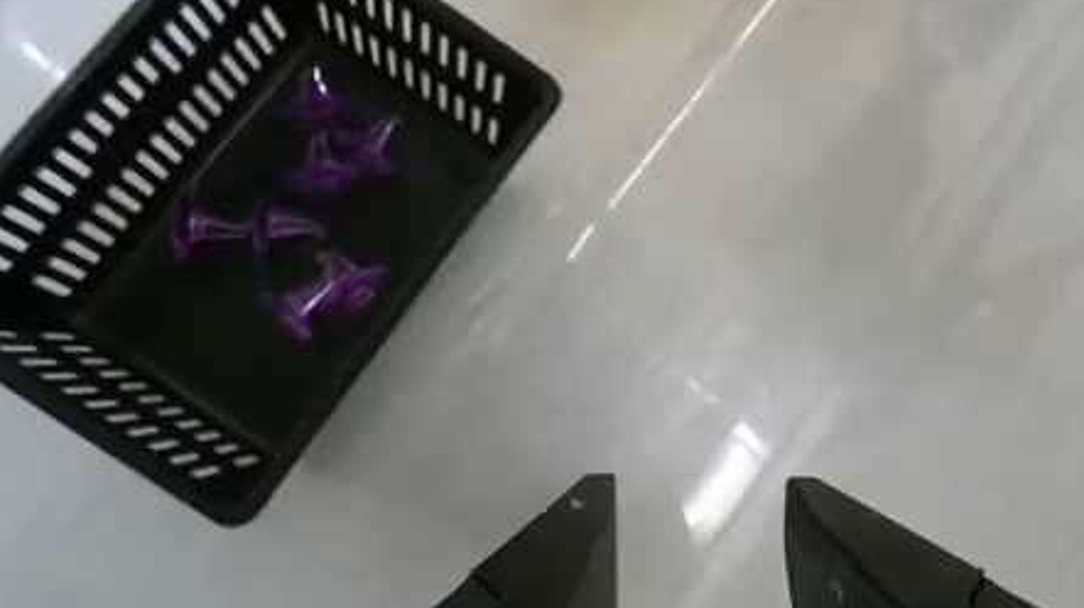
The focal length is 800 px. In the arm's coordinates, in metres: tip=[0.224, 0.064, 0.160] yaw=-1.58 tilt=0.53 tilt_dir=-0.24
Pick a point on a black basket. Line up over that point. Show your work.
Black basket: at (209, 243)
Spot straight below the gripper: (600, 511)
Gap right in the picture ~ -0.131 m
Gap up in the picture ~ 0.089 m
Picture right, in the arm's axes = (cos(yaw), sin(yaw)) = (cos(-1.58), sin(-1.58)) = (-0.009, -1.000)
Picture up, in the arm's axes = (-sin(yaw), cos(yaw)) = (1.000, -0.009)
Move = gap right * picture right + gap up * picture up = -0.131 * (-0.009, -1.000) + 0.089 * (1.000, -0.009) = (0.090, 0.130) m
Goal = tip + move = (0.224, 0.064) + (0.090, 0.130) = (0.314, 0.194) m
Length of the move = sqrt(0.090**2 + 0.130**2) = 0.158 m
Lined up to begin with (within 0.02 m)? 0.158 >= 0.02, so no
